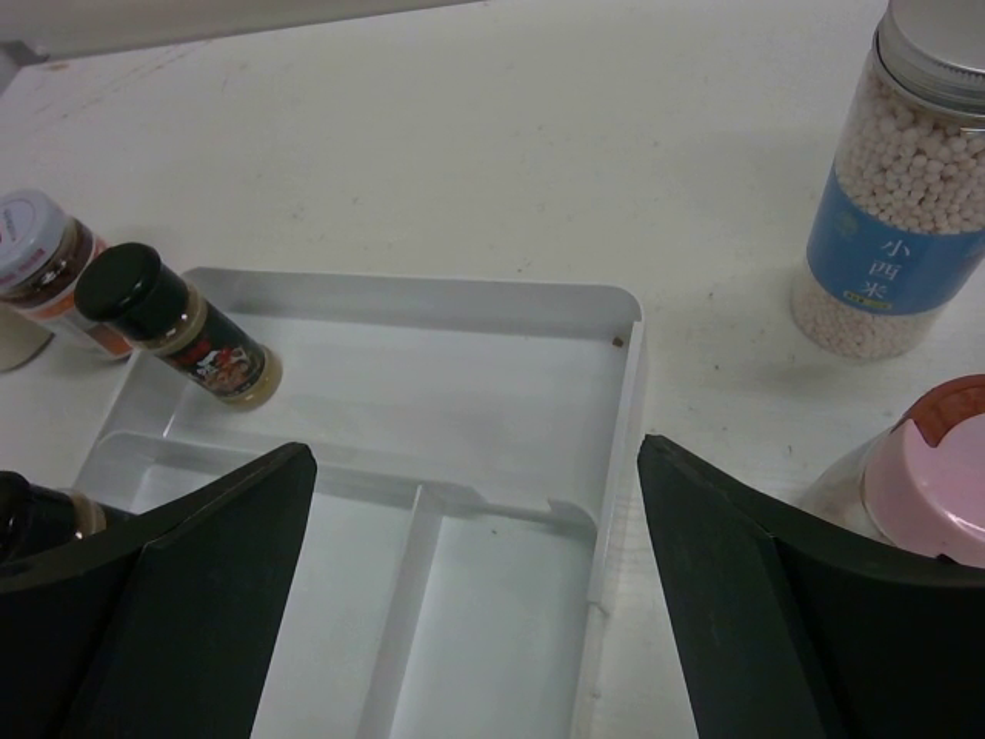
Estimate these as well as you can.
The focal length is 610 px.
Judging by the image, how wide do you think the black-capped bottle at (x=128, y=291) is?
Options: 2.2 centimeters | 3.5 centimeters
3.5 centimeters
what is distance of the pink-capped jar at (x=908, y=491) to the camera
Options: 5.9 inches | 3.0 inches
5.9 inches
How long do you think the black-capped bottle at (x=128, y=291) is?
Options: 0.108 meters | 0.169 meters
0.108 meters
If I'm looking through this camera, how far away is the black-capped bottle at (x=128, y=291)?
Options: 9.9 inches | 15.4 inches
9.9 inches
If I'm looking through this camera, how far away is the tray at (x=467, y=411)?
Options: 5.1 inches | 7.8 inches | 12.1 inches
12.1 inches
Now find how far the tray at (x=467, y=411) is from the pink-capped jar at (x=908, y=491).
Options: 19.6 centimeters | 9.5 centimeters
19.6 centimeters
